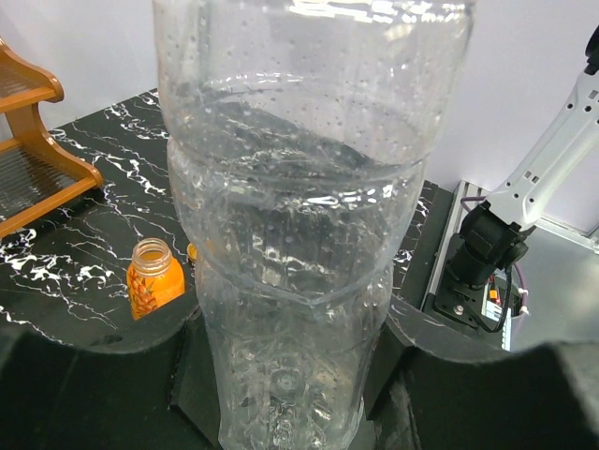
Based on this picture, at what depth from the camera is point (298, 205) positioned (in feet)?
0.26

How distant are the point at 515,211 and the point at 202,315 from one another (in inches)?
19.17

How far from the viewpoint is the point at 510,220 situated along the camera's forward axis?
1.575 feet

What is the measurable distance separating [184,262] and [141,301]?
5.24 inches

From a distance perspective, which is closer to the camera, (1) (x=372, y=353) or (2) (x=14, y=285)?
(1) (x=372, y=353)

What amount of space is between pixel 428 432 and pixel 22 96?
1.973 feet

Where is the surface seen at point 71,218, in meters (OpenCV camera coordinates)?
(-0.345, -0.014, 0.544)

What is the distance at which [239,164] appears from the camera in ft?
0.26

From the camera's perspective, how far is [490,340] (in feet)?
1.71

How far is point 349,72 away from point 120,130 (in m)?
0.78

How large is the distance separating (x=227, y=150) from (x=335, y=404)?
0.08 m

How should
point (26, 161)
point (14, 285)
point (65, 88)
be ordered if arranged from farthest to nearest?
point (65, 88) > point (26, 161) > point (14, 285)

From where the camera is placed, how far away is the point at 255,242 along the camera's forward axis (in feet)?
0.27

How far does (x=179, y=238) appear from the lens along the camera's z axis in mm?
556

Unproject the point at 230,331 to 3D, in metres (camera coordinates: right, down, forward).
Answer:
(-0.019, 0.027, 0.097)

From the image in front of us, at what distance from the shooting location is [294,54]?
2.78 inches

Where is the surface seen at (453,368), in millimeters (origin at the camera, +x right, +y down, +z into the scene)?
(23, 21, 54)

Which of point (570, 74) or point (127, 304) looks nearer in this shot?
point (127, 304)

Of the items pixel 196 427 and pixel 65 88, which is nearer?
pixel 196 427

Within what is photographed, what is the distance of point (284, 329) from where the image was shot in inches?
3.71

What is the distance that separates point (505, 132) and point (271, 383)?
2.628 ft

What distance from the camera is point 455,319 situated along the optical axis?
0.54 metres

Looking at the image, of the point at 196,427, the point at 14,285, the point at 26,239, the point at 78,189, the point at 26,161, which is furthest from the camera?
the point at 26,161
